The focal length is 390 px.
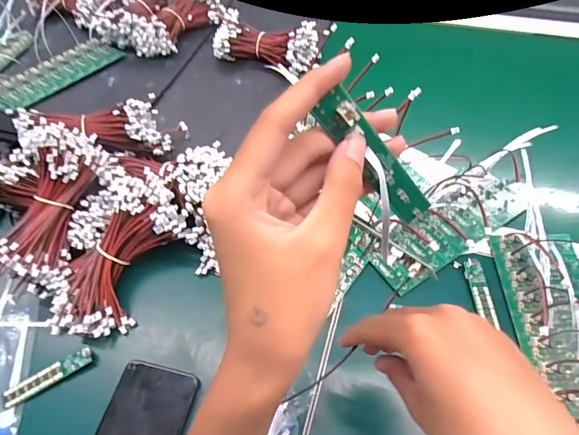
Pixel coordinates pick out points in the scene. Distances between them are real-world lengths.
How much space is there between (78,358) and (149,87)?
38.8 cm

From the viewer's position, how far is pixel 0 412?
0.354m

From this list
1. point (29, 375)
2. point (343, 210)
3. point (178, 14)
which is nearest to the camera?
point (343, 210)

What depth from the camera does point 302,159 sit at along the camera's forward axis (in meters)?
0.182

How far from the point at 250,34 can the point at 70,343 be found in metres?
0.485

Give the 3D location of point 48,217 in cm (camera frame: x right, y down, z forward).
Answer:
(-24.7, 0.0, 40.4)

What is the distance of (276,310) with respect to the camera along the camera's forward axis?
0.524 ft

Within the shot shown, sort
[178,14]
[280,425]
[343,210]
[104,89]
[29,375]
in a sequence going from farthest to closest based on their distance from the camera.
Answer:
[178,14] > [104,89] > [29,375] > [280,425] > [343,210]

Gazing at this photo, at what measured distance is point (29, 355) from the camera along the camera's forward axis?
384 mm

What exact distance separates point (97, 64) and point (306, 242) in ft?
1.954

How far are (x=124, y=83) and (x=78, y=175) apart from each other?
234 mm

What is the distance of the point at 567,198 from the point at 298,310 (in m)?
0.439

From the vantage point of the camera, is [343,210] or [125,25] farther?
[125,25]

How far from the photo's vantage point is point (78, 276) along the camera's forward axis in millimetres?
388

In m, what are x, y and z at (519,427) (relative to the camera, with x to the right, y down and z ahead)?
(0.095, 0.087, 0.164)

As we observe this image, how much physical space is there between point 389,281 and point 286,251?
0.274 m

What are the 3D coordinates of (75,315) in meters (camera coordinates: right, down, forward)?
(-0.203, 0.093, 0.374)

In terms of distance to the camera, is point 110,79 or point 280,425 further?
point 110,79

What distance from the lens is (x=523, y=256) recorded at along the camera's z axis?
0.400 metres

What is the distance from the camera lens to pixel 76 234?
413 millimetres

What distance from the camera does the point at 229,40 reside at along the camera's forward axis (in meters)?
0.599

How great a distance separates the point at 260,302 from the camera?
0.527ft

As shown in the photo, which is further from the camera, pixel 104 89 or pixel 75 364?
pixel 104 89
